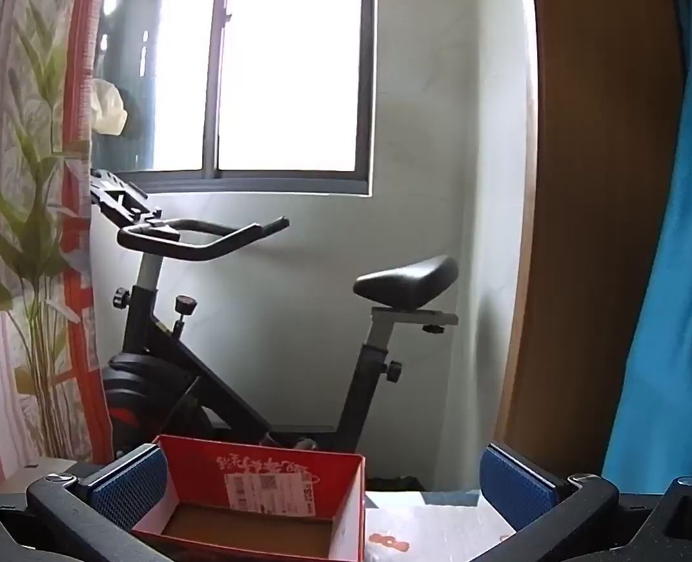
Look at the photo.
If I'm looking through this camera, how far away is the exercise bike at (202, 379)? Measure in centimetres.

About 114.9 centimeters.

If I'm looking through this camera, how far away is the red box at (258, 506)? Measure in centimetres.

About 65.4 centimeters.

If I'm looking through this camera, how far away is pixel (305, 377)? Measure in centimetres.

About 143.7 centimeters.

If I'm looking through this camera, how far away is pixel (647, 395)? Measure in centimetres.

About 48.3 centimeters.

If I'm looking through this camera, how far away is pixel (89, 552)? Measure in centimetres.

About 6.2 centimeters.

